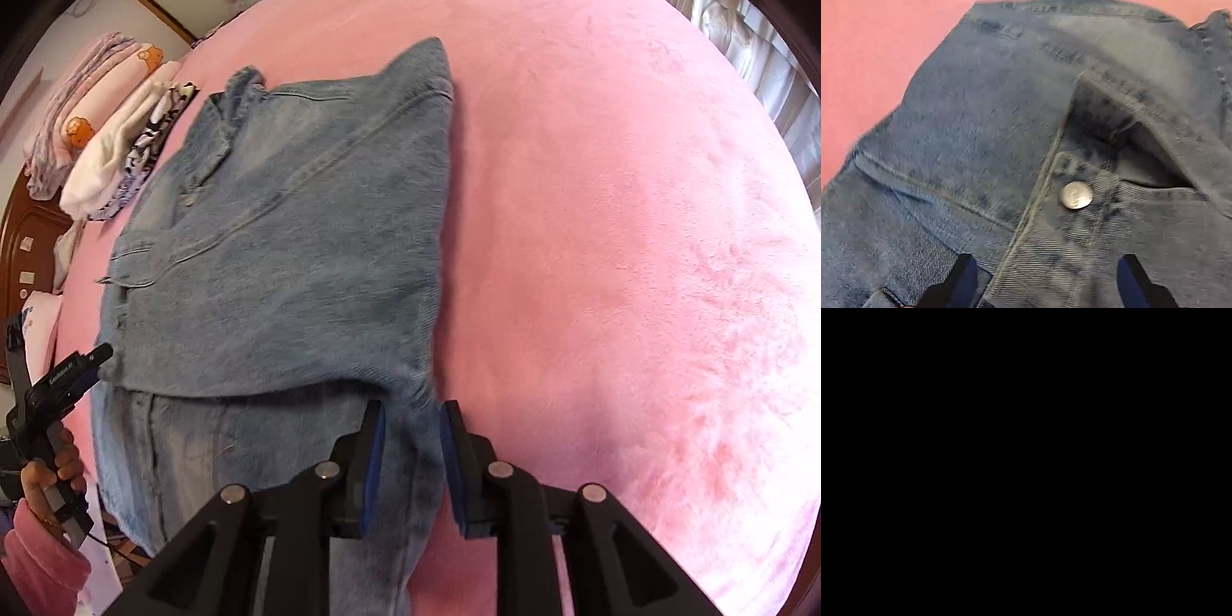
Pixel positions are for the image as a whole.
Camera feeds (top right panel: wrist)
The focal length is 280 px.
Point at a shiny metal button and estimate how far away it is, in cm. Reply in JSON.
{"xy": [1076, 195], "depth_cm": 16.8}
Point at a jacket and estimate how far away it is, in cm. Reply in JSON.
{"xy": [1001, 136], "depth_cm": 18.3}
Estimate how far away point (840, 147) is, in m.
0.181
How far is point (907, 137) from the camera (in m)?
0.180
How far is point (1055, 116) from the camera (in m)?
0.191
